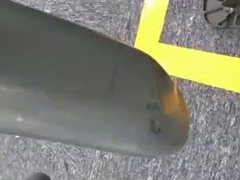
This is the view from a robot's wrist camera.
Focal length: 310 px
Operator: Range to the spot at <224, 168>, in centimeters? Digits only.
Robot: 58.7
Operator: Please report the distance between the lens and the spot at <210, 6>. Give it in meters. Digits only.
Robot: 0.605
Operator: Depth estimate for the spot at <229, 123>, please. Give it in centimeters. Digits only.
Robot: 58.6
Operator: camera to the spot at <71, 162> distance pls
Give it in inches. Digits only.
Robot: 32.1
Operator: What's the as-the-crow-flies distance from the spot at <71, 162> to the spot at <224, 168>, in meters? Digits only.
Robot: 0.398
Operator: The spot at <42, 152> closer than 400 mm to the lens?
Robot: no
